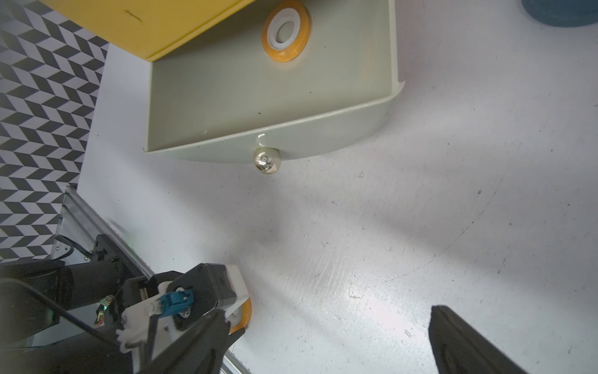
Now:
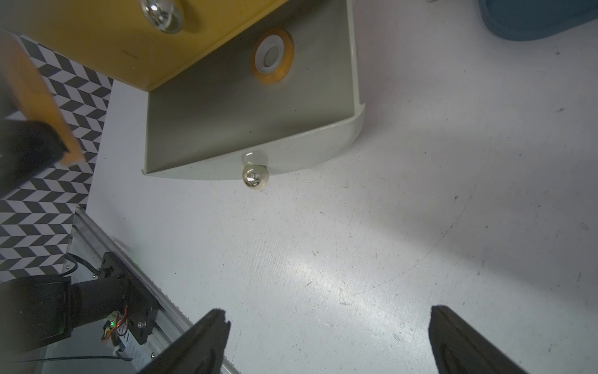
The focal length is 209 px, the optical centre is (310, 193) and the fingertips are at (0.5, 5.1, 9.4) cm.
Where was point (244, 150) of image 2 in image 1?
[257, 130]
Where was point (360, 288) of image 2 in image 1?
[371, 281]
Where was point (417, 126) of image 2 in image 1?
[441, 115]
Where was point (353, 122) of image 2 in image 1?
[389, 102]
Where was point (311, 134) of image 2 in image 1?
[338, 114]
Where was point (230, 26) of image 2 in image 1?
out of view
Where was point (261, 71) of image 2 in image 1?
[274, 47]
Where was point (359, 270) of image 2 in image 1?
[371, 263]
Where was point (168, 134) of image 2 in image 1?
[171, 109]
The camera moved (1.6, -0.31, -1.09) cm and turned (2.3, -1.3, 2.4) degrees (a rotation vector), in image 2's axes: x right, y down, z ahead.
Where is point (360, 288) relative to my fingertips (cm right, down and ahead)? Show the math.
In image 1: (371, 281)
Lens distortion: small
Without the rotation = (371, 281) rotated by (-2.3, 1.3, -2.4) degrees = (381, 289)
Parallax in x = 381 − 360 = 21 px
Pixels from centre = 381 − 310 = 71 px
Depth = (focal length × move right − pixels from centre × move ahead) ÷ parallax = (209 × 1.6 − 71 × (-1.09)) ÷ 21 = (334.4 − (-77.39)) ÷ 21 = 411.79 ÷ 21 = 19.6 cm
Right of the camera ≈ 4.6 cm
Down from the camera ≈ 8.2 cm
Offset = (right, down, depth) − fingertips = (4.6, 8.2, 19.6) − (0.5, 5.1, 9.4) = (4.1, 3.1, 10.2) cm
Would closing now pinch that exact spot? no
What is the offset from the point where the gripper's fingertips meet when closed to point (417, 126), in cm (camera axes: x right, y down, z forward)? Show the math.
In image 1: (441, 115)
Lens distortion: small
Without the rotation = (441, 115) rotated by (-2.3, 1.3, -2.4) degrees = (442, 118)
Parallax in x = 442 − 417 = 25 px
Pixels from centre = 442 − 310 = 132 px
Depth = (focal length × move right − pixels from centre × move ahead) ÷ parallax = (209 × 1.6 − 132 × (-1.09)) ÷ 25 = (334.4 − (-143.88)) ÷ 25 = 478.28 ÷ 25 = 19.1 cm
Right of the camera ≈ 9.8 cm
Down from the camera ≈ -5.8 cm
Offset = (right, down, depth) − fingertips = (9.8, -5.8, 19.1) − (0.5, 5.1, 9.4) = (9.3, -10.9, 9.7) cm
Would closing now pinch that exact spot? no
